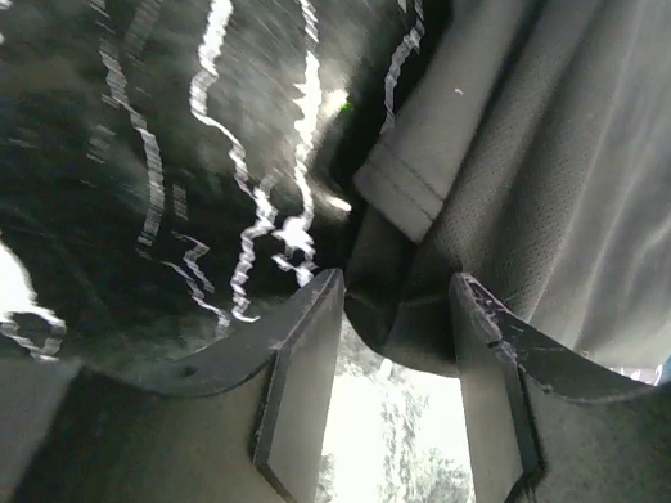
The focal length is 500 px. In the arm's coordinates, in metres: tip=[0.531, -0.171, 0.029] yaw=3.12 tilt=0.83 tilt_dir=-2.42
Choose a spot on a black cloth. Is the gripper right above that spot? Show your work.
Black cloth: pixel (568, 158)
Where the gripper would land: (390, 283)
Error right in the image ≈ 0.051 m
Error up in the image ≈ 0.036 m
Image right, in the arm's axes = (cos(yaw), sin(yaw)) = (cos(3.12), sin(3.12)) = (-1.000, 0.022)
Image up, in the arm's axes = (-sin(yaw), cos(yaw)) = (-0.022, -1.000)
Move = error right × image right + error up × image up = 0.051 × (-1.000, 0.022) + 0.036 × (-0.022, -1.000) = (-0.052, -0.035) m
Goal = tip + move = (0.531, -0.171) + (-0.052, -0.035) = (0.479, -0.206) m
Length of the move = √((-0.052)² + (-0.035)²) = 0.063 m
Lined up (within 0.02 m)? 0.063 ≥ 0.02, so no
